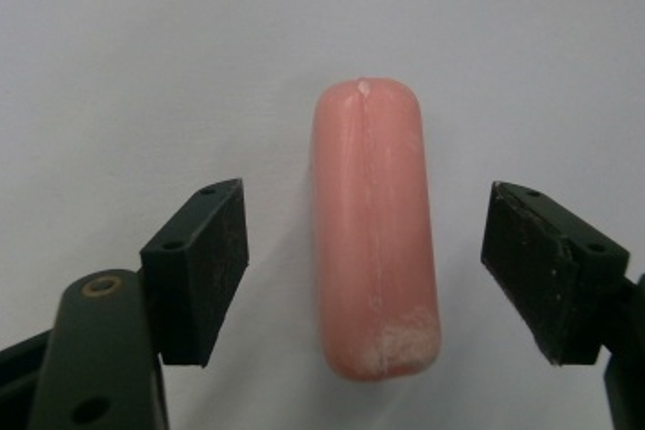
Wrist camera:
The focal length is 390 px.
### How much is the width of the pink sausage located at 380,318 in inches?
1.1

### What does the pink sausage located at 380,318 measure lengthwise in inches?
3.0

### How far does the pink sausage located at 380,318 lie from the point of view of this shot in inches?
3.6

